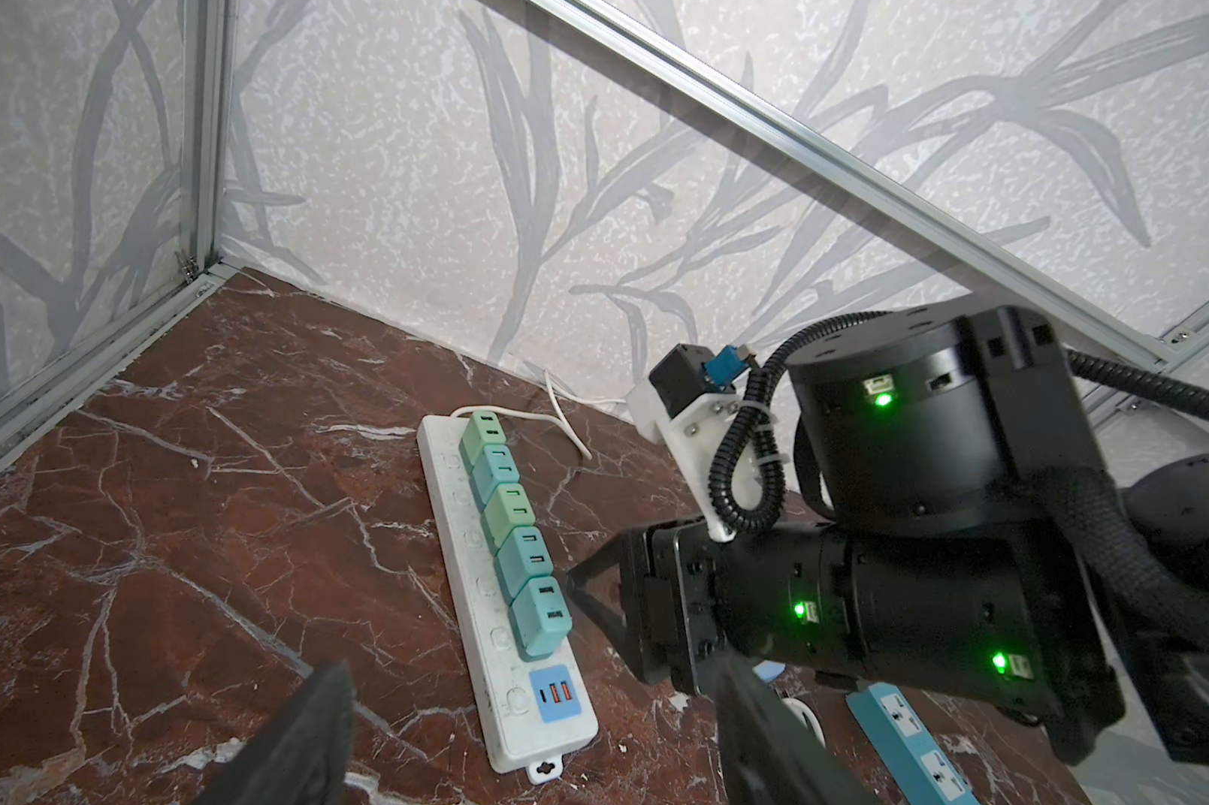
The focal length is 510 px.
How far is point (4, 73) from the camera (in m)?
0.351
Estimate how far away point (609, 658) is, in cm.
45.0
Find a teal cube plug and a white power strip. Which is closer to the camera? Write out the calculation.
Teal cube plug: at (523, 558), depth: about 38.9 cm
White power strip: at (533, 730), depth: about 34.7 cm
Compare the depths: 34.7 < 38.9
Answer: white power strip
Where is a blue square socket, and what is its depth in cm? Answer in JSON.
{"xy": [493, 470], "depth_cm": 44.4}
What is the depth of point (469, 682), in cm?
38.2
